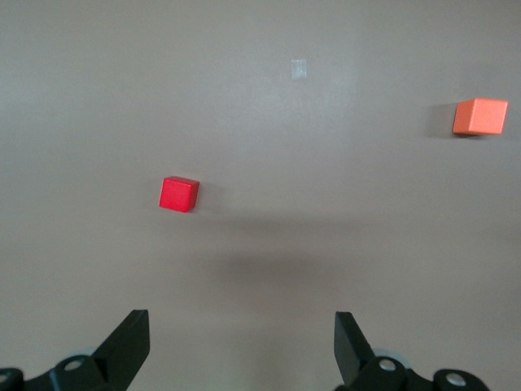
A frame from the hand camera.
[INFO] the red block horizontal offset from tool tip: Left 125 millimetres
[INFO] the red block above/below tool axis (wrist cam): Up 39 millimetres
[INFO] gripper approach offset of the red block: 349 millimetres
